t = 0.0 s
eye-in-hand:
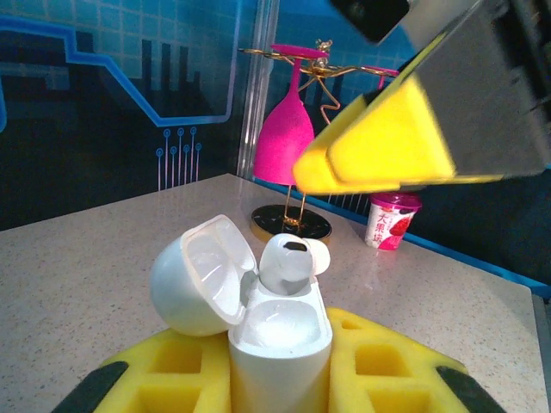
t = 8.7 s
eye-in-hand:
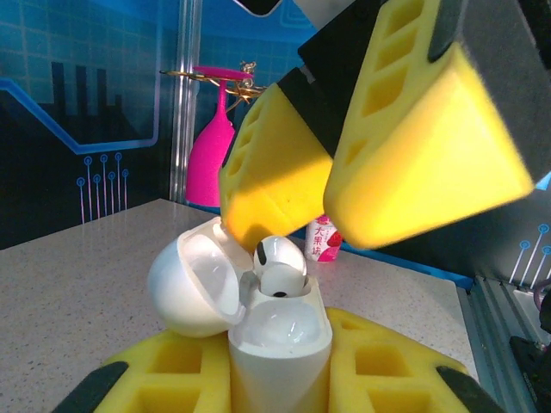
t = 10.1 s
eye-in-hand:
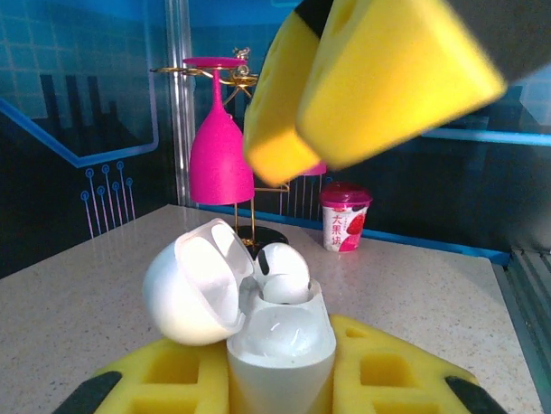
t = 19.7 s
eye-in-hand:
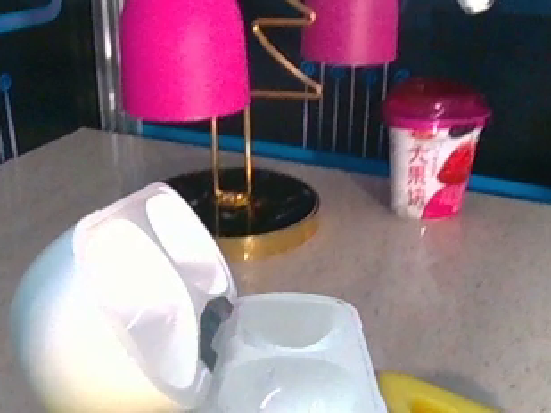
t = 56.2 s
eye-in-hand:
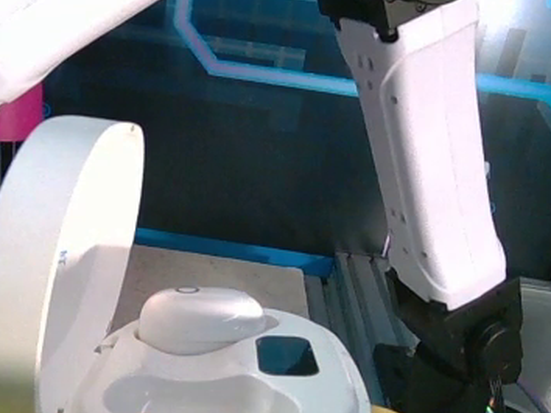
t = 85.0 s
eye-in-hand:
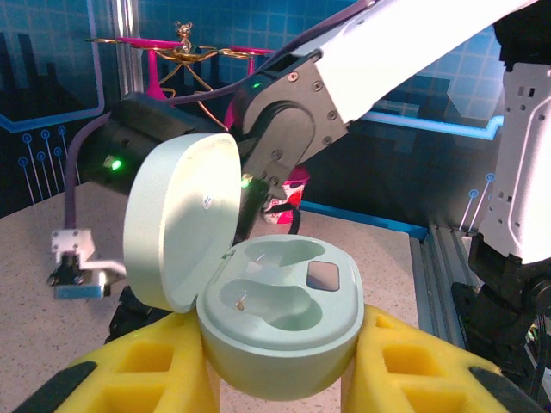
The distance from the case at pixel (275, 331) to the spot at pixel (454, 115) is 67.7 centimetres.
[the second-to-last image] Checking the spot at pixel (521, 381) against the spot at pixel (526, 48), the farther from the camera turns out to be the spot at pixel (526, 48).
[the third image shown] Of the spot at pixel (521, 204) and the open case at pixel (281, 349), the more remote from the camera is the spot at pixel (521, 204).
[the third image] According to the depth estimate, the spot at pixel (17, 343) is 39.8 centimetres from the camera.
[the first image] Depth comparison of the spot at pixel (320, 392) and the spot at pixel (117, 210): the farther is the spot at pixel (117, 210).
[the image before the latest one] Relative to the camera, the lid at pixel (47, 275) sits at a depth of 5.8 centimetres.
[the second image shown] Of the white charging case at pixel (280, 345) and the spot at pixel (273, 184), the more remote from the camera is the spot at pixel (273, 184).
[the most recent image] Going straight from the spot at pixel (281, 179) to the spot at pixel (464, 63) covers 54.3 centimetres.
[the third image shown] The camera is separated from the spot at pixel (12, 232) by 54.0 centimetres.
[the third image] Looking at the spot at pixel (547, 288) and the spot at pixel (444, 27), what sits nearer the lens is the spot at pixel (444, 27).
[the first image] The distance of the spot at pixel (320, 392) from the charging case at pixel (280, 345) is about 1.2 centimetres.
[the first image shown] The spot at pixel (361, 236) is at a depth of 67.4 centimetres.
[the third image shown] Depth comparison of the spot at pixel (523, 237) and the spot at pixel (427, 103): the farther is the spot at pixel (523, 237).
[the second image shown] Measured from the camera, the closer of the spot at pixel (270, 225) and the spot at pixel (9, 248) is the spot at pixel (270, 225).
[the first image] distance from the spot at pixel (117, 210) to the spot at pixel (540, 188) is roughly 76.7 centimetres
